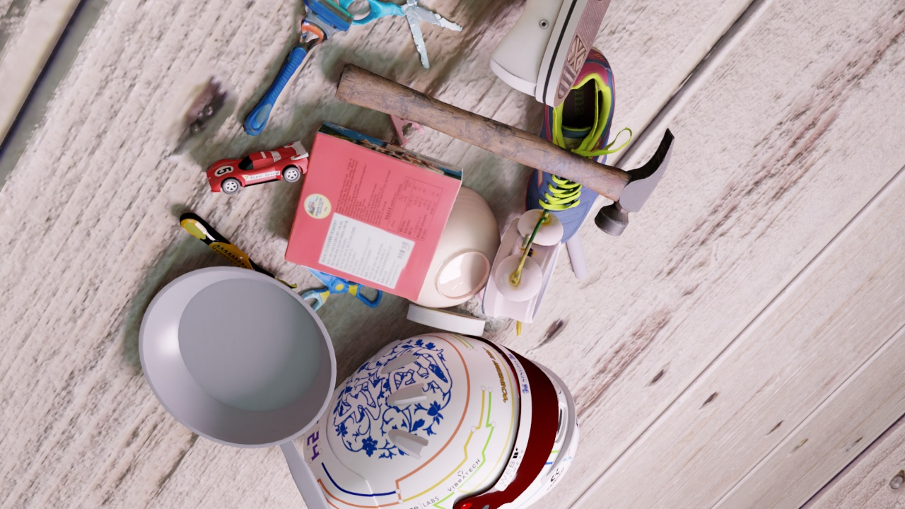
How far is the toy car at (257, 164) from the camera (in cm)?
59.6
